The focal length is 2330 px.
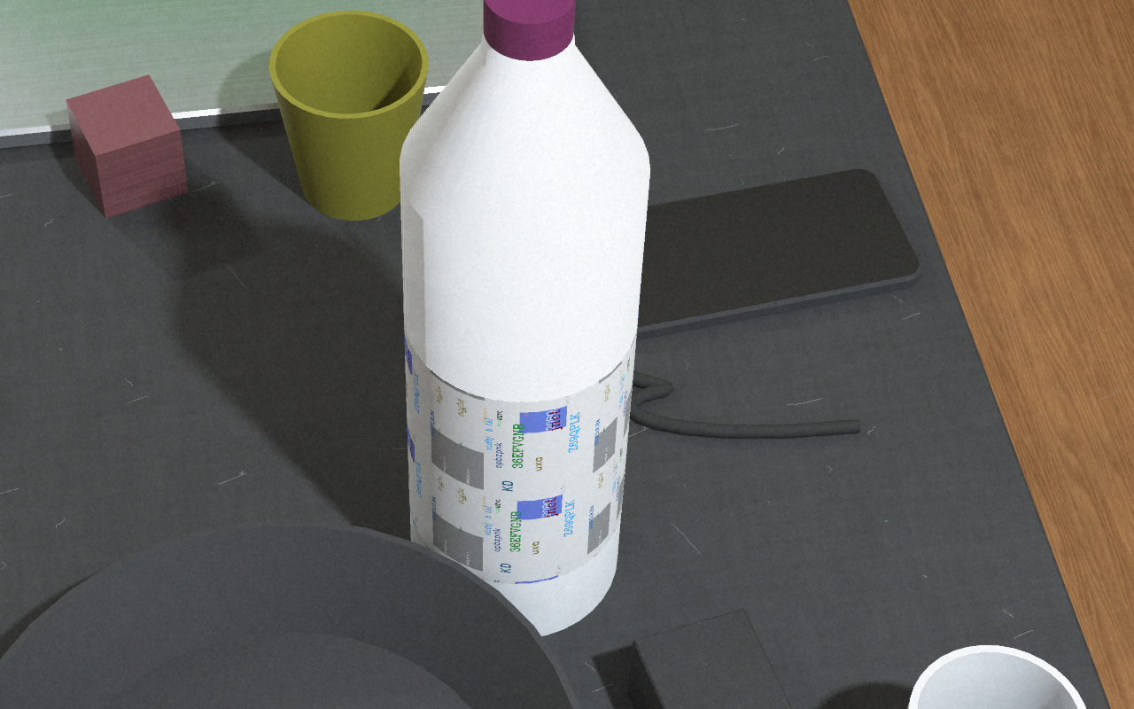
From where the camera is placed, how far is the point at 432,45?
1180mm

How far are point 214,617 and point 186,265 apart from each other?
21.0 centimetres

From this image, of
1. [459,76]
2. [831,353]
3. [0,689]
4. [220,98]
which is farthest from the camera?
[220,98]

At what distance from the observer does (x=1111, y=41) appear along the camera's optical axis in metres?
2.13

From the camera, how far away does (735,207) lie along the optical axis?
3.670ft

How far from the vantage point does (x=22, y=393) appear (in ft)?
3.41

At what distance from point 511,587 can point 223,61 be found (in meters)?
0.37

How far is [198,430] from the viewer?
1.03 metres

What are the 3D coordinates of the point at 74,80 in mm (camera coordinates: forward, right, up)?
(1155, -244, 136)

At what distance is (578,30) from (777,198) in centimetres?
15.8

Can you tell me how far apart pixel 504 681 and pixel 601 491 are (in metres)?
0.09

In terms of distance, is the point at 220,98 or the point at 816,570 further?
the point at 220,98

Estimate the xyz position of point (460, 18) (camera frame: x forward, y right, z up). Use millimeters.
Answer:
(1195, -55, 172)

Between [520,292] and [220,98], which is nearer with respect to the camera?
[520,292]

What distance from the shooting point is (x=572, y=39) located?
767 mm

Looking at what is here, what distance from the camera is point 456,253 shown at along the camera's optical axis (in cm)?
79.5

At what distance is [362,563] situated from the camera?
0.94 meters
